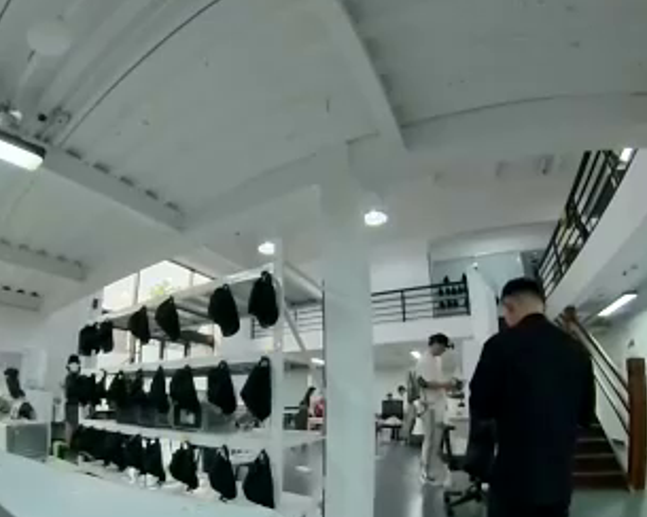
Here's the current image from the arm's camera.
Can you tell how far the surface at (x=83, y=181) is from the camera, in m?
About 1.95 m
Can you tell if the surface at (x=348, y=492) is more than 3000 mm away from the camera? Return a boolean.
False
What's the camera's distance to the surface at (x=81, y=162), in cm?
About 196 cm
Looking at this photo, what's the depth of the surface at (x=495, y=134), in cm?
About 189 cm
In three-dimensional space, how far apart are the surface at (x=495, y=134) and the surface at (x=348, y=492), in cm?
About 218 cm
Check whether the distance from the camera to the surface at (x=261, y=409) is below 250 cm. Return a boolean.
True
